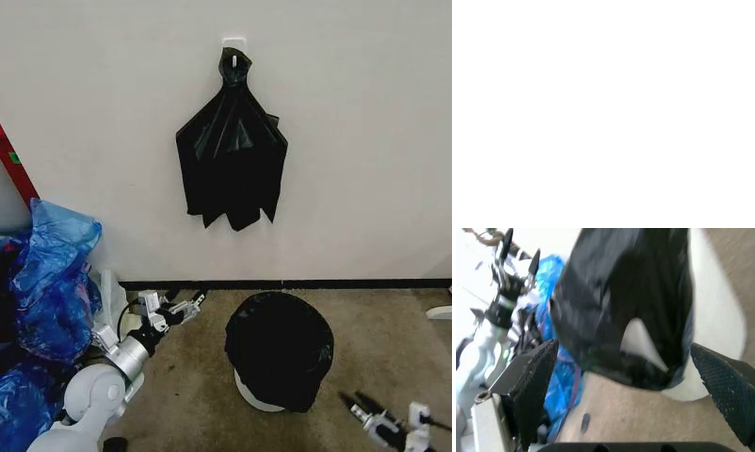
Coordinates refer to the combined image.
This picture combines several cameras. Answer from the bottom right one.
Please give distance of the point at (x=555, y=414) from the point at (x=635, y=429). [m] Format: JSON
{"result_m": 0.508}
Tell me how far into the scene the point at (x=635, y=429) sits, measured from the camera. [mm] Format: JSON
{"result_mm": 402}
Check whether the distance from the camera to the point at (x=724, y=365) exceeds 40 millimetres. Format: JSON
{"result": true}
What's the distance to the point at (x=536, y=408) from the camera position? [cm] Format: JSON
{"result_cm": 8.6}
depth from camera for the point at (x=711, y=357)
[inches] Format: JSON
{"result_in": 3.8}
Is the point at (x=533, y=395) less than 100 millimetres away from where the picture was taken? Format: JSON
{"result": true}
